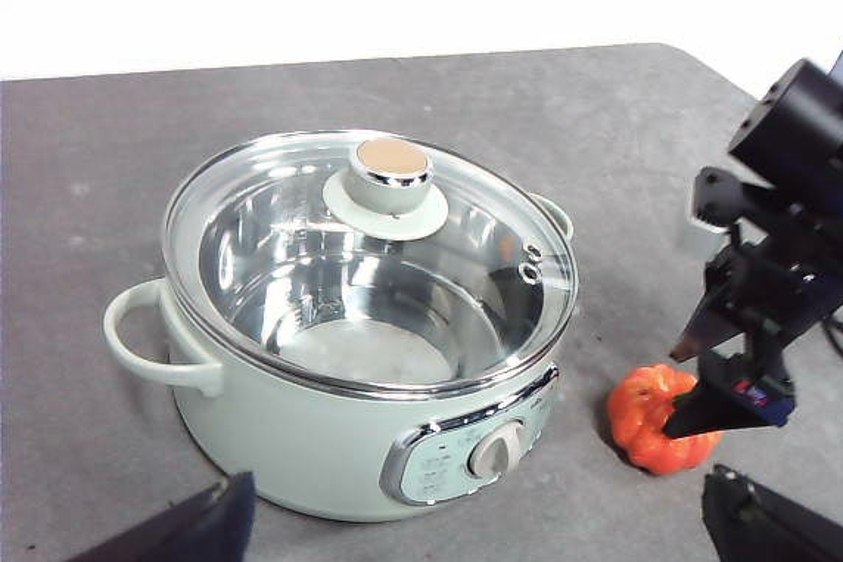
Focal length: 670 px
If the image is turned a quarter turn clockwise, does the orange pumpkin end up lower or higher than the knob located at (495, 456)?
Lower.
Reading the photo as a north-up map, which of the lid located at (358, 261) or the orange pumpkin would you reach first when walking in from its southern edge?
The orange pumpkin.
Which way should the orange pumpkin slide to get closer to the centre of the photo, right or left?
Left.
If someone who confuses left with right were asked to point at the object on the left here, which would they point at, the knob or the lid?
The knob.
Coming at the lid from the side nearest the gripper: is that from the right or left in the image?
Right.
Reading the picture downward from its upper edge, which comes last, the lid or the knob?
The knob.
